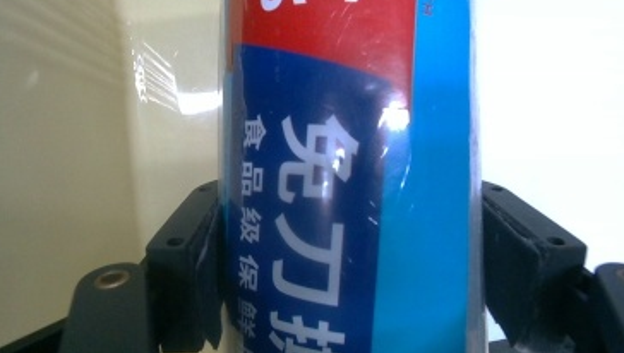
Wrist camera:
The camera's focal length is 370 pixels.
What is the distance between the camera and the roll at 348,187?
Roughly 6.2cm.
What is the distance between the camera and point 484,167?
Roughly 29.0cm.
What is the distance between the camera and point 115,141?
Roughly 22.3cm.
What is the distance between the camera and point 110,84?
Roughly 21.9cm.
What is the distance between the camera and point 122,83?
Roughly 23.2cm.
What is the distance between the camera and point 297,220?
Roughly 6.4cm.
